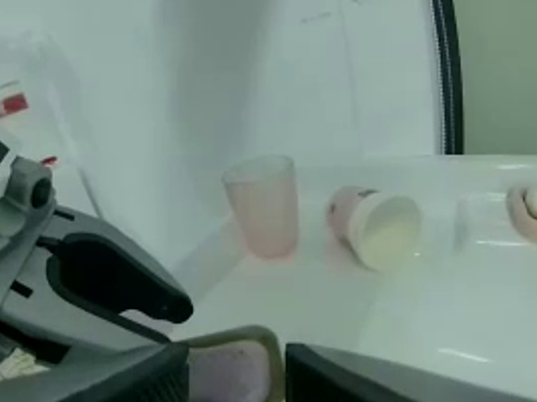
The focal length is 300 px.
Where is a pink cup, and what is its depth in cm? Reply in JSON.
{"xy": [258, 185], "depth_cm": 28.8}
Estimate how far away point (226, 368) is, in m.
0.175
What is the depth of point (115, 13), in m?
0.581
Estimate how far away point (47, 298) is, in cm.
13.1
